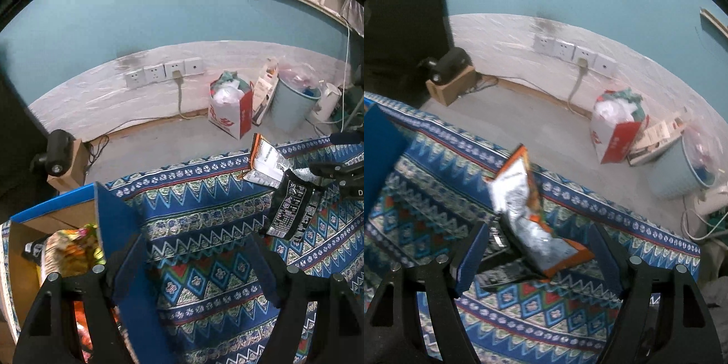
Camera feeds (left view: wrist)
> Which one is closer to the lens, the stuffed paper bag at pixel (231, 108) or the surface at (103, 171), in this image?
The stuffed paper bag at pixel (231, 108).
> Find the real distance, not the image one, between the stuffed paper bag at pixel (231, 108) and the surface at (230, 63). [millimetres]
Approx. 260 mm.
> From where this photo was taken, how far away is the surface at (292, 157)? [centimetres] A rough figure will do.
Approx. 28 cm.
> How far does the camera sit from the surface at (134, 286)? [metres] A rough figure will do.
Approx. 0.15 m.
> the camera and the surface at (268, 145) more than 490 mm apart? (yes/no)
No.
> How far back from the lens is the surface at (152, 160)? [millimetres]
Approx. 776 mm.
